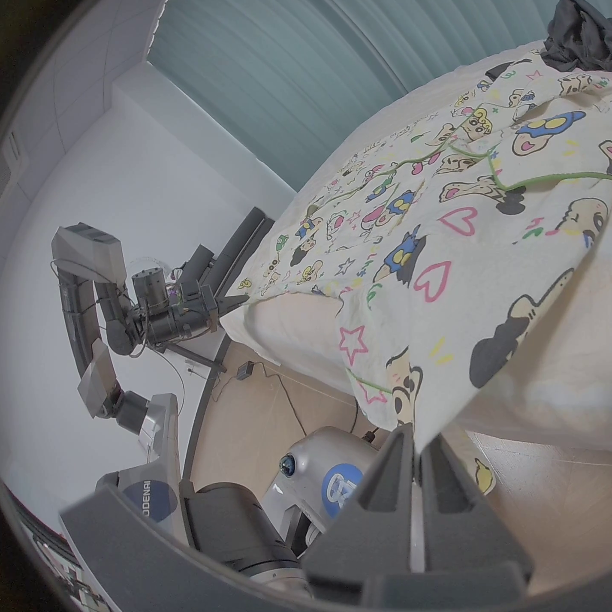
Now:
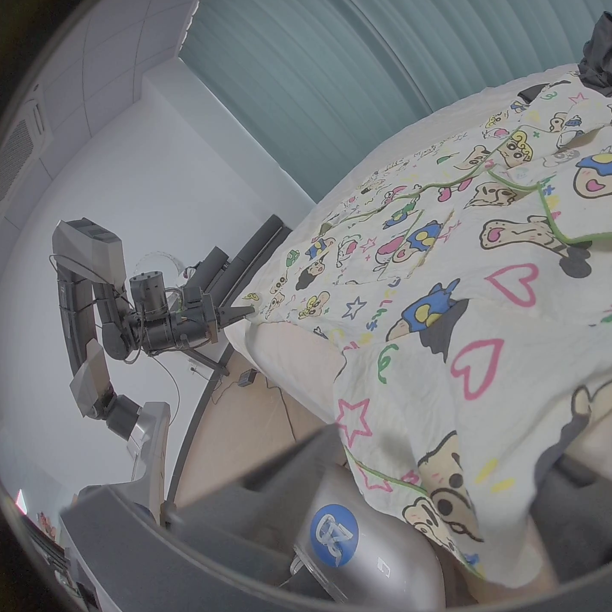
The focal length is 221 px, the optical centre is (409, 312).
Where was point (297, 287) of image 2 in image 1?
[292, 264]
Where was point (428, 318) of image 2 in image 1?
[402, 258]
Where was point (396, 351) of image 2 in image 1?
[380, 288]
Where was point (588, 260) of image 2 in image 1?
[522, 202]
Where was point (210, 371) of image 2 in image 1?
[207, 370]
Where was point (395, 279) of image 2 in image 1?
[378, 238]
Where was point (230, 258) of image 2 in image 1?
[216, 255]
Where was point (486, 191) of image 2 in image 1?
[451, 161]
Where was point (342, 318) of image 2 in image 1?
[335, 275]
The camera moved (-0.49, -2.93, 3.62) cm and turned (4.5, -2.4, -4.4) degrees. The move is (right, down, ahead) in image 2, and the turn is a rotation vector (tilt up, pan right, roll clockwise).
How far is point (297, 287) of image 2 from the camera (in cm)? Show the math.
In image 1: (292, 264)
Lens distortion: too large to triangulate
Depth by eye ≈ 29.9 cm
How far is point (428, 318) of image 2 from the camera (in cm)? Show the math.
In image 1: (402, 258)
Lens distortion: small
Corrected for the turn = (402, 258) rotated by (-4.5, 2.4, 4.4) degrees = (415, 276)
Shift in y = 276 - 318 = -42 px
Pixels from centre = 276 - 312 = -36 px
Depth = (focal length × move down - pixels from centre × move ahead) / shift = (221 × (-2.93) - (-36) × 3.62) / (-42) = (-647.53 - (-130.32)) / (-42) = -517.21 / (-42) = 12.3 cm
